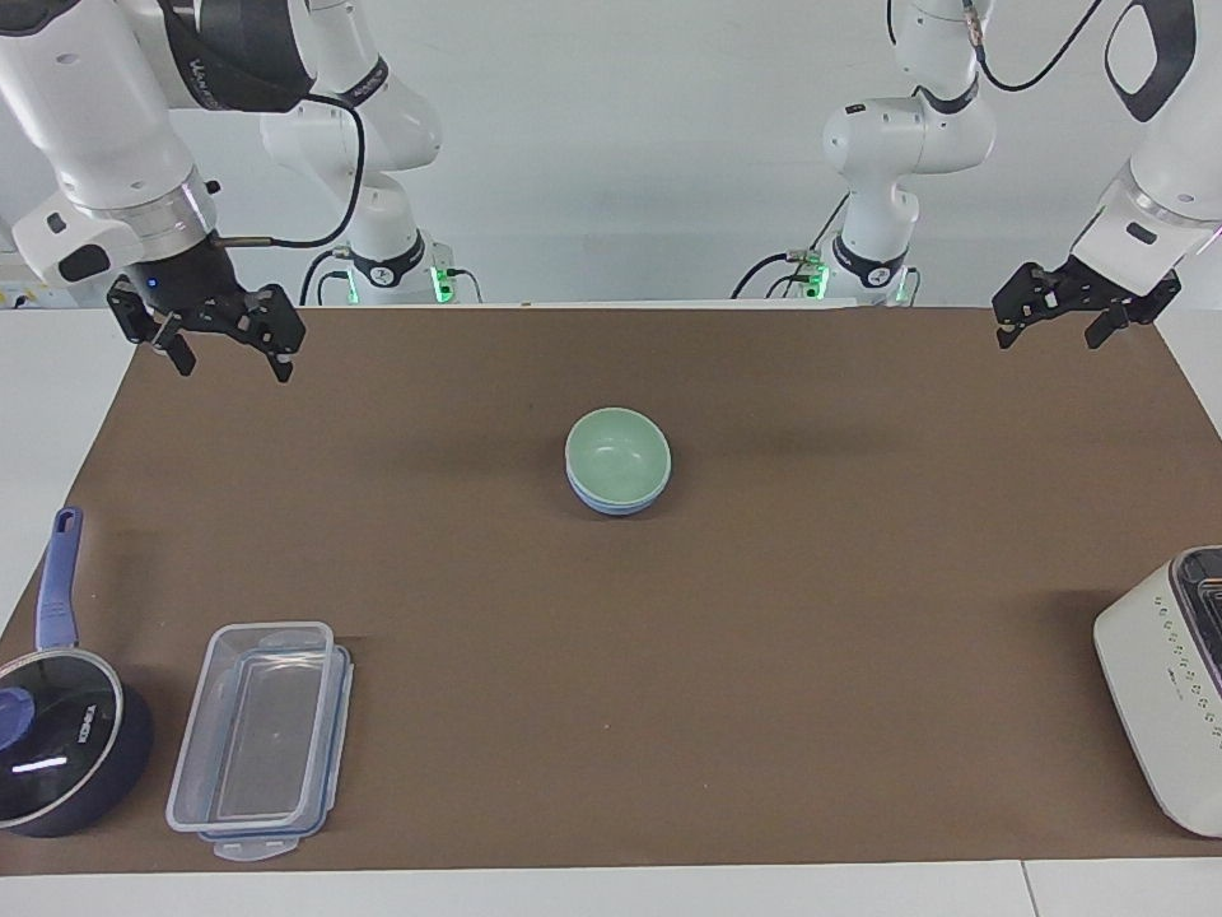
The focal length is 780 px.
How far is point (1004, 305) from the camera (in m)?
0.733
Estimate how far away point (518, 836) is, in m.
0.800
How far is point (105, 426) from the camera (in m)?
1.089
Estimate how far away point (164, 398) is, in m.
1.118
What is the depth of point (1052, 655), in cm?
92.3
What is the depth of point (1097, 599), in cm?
96.6
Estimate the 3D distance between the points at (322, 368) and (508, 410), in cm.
29.4
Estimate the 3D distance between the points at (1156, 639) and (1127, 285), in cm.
42.0
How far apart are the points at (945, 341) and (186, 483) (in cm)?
111.5
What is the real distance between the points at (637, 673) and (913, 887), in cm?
35.0
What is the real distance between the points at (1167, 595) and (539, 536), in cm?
69.9
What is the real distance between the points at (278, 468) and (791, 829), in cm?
78.2
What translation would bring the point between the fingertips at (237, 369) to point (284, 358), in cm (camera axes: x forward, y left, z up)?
-2.9, -5.7, 0.7
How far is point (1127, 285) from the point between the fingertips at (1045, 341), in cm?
19.4
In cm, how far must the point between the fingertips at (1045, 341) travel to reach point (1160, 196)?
22.2
